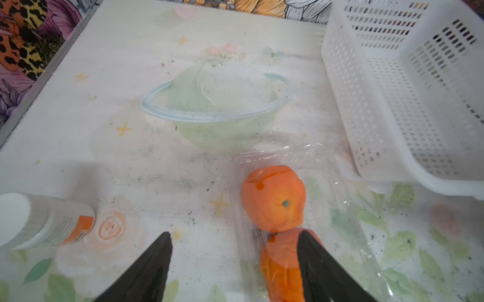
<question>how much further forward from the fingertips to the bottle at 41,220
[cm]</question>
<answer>3.4 centimetres</answer>
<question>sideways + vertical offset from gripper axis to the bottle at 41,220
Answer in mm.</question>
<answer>158 millimetres to the left, 24 millimetres down</answer>
